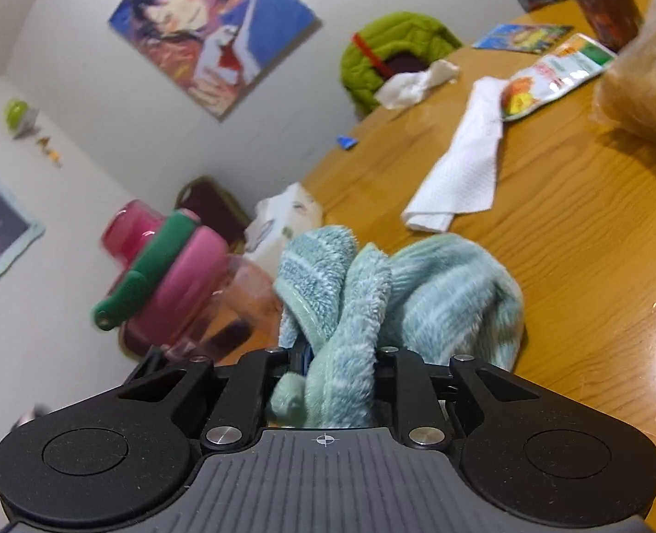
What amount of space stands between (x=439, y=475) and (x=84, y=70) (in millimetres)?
2399

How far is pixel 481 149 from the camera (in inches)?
10.70

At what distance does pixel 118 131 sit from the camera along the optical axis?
1.703 m

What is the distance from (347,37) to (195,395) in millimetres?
1717

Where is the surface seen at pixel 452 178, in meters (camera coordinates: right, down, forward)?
(0.111, -0.078, 0.285)

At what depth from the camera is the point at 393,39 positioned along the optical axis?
118.8cm

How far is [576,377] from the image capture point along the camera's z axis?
0.407ft

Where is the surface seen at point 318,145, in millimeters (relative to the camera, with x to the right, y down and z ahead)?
(-51, -633, 1732)

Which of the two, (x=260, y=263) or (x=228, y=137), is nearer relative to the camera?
(x=260, y=263)

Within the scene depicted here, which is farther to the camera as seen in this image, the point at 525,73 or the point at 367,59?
the point at 367,59

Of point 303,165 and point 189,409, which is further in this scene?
point 303,165

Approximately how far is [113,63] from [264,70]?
956 millimetres

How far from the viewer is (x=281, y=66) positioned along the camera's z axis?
147.9 centimetres

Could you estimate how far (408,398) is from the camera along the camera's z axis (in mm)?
68

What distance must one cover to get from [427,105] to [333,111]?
1237mm

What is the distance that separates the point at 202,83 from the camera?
1.540 metres

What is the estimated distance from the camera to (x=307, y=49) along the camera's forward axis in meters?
1.421

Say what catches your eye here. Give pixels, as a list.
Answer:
- teal towel (414, 299)
